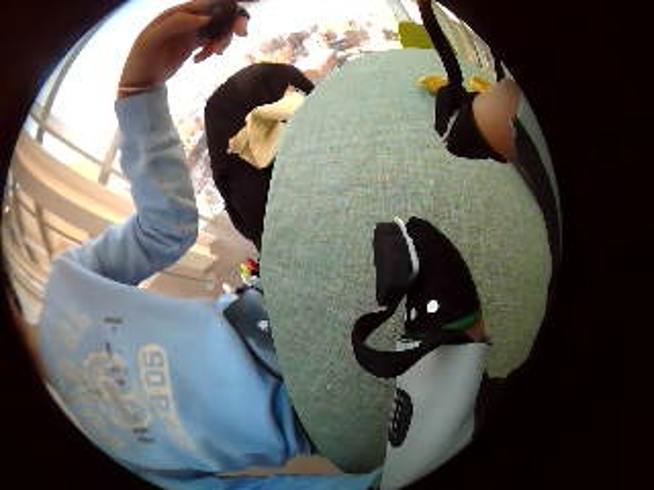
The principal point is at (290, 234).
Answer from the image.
| the spot at (274, 337) z distance from camera | 5.1 in. |
| dist the spot at (289, 325) to the spot at (301, 272) | 1.9 in. |
| range to the spot at (301, 272) | 5.4 in. |
| camera depth of the spot at (323, 327) | 4.3 in. |
